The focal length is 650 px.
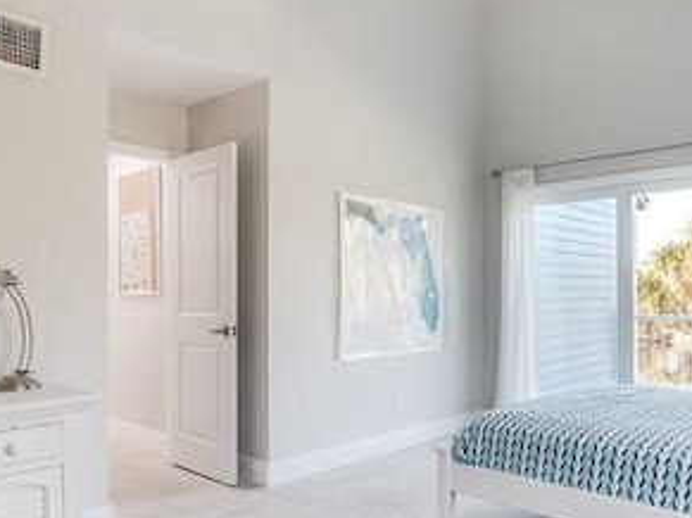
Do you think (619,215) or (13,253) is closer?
(13,253)

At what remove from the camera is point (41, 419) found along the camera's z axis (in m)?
2.37

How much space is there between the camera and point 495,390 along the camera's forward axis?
527 cm

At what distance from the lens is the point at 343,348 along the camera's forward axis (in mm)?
4236

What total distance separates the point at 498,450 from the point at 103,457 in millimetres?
1870

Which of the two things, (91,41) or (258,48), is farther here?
(258,48)

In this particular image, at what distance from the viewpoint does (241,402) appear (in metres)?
4.03

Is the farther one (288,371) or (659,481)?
(288,371)

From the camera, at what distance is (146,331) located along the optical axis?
507cm

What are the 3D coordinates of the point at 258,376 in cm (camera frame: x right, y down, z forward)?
(-52, 72, 392)

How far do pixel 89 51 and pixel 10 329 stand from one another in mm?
1335

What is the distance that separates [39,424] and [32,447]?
0.08 metres

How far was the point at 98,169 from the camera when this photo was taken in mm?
3208

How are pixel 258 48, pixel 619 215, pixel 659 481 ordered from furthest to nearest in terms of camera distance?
pixel 619 215 > pixel 258 48 > pixel 659 481

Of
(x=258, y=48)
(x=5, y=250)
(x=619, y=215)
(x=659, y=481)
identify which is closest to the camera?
(x=659, y=481)

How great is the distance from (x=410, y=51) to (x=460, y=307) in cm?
201

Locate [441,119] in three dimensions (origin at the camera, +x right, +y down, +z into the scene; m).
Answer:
(0.76, -1.07, 5.07)

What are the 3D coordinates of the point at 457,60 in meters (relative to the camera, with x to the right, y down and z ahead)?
(0.92, -1.59, 5.26)

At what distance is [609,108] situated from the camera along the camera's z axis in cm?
466

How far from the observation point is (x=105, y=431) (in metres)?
3.14

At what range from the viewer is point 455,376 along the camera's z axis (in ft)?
16.8

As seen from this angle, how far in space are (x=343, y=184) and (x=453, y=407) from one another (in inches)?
80.7

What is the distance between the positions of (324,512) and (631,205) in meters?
3.07
